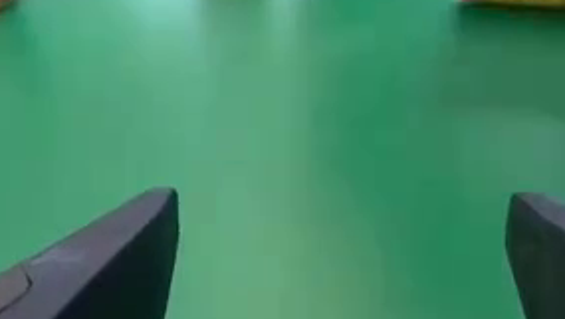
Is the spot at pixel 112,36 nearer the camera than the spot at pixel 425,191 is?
No
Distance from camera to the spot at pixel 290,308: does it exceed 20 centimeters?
Yes
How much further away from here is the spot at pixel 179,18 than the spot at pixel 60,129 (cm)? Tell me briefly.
6.4 centimeters, approximately.
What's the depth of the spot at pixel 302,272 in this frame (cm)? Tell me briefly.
Depth: 27.2 centimeters.
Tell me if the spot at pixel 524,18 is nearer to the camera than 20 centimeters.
No
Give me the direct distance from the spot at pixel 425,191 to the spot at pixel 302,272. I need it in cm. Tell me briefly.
About 6.9 centimeters apart.
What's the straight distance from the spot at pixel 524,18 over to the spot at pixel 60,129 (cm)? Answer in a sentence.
My estimate is 27.5 centimeters.
